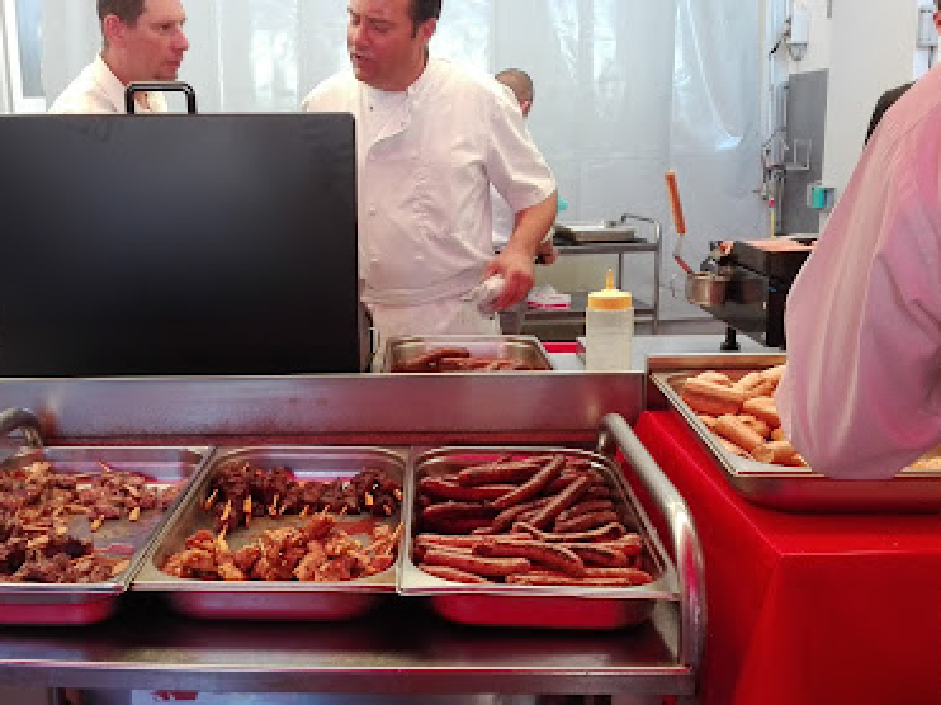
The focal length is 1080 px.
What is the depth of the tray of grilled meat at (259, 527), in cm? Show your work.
Edges: (133, 585), (395, 583)
Actual span ≈ 33.6 cm
Apparent span = sqrt((395 - 133)^2 + (585 - 583)^2) = 262 px
Distance from the camera = focal length * actual span / apparent span = 1080 * 33.6 / 262 = 138.5 cm
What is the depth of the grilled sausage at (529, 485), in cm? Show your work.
Edges: (496, 508), (564, 458)
Actual span ≈ 11.3 cm
Apparent span = sqrt((564 - 496)^2 + (508 - 458)^2) = 84 px
Distance from the camera = focal length * actual span / apparent span = 1080 * 11.3 / 84 = 145.3 cm
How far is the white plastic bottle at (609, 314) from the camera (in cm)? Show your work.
Edges: (610, 269), (608, 372)
Actual span ≈ 17.3 cm
Apparent span = sqrt((610 - 608)^2 + (372 - 269)^2) = 103 px
Distance from the camera = focal length * actual span / apparent span = 1080 * 17.3 / 103 = 181.4 cm
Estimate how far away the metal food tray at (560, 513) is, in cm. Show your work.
Edges: (399, 561), (674, 571)
Actual span ≈ 30.0 cm
Apparent span = sqrt((674 - 399)^2 + (571 - 561)^2) = 275 px
Distance from the camera = focal length * actual span / apparent span = 1080 * 30.0 / 275 = 117.8 cm
